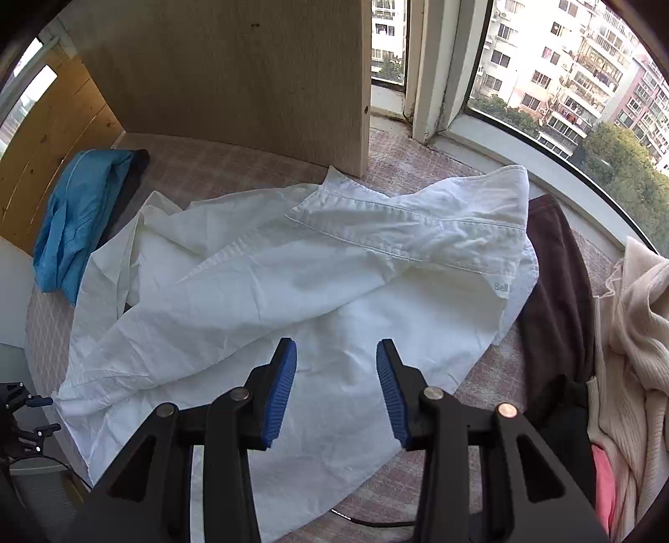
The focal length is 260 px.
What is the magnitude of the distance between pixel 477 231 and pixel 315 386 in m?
0.179

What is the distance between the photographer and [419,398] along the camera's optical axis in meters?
0.074

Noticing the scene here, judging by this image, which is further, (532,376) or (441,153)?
(441,153)

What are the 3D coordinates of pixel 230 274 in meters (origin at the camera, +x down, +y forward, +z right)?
(-0.005, 0.186, -0.079)

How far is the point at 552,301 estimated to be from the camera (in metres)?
0.176

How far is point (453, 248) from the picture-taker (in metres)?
0.183

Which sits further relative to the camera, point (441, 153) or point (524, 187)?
point (441, 153)

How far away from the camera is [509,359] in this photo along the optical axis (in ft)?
0.588

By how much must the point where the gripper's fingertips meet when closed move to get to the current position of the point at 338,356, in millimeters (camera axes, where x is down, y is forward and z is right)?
(23, 69, 3)

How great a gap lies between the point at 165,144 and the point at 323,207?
0.336 metres

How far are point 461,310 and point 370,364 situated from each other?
0.088 meters

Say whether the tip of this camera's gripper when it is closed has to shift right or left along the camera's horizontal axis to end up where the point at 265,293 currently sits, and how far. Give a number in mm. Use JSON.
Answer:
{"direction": "left", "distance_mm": 51}

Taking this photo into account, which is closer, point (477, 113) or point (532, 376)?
point (532, 376)

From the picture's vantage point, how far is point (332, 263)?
7.62 inches

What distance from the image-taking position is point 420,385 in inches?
3.19

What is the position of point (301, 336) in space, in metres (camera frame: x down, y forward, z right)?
(0.044, 0.205, -0.026)

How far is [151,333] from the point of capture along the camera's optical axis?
0.569ft

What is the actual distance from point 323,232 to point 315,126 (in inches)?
4.26

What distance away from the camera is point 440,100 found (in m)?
0.193

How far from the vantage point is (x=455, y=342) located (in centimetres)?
19.0

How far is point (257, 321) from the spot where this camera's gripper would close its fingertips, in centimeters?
7.7

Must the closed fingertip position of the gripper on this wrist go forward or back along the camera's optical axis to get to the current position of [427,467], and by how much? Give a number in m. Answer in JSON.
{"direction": "back", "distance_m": 0.080}

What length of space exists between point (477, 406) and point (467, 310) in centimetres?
8.4

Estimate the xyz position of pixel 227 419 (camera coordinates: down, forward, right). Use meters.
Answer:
(0.040, 0.062, -0.030)

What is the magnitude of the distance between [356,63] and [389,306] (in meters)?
0.189
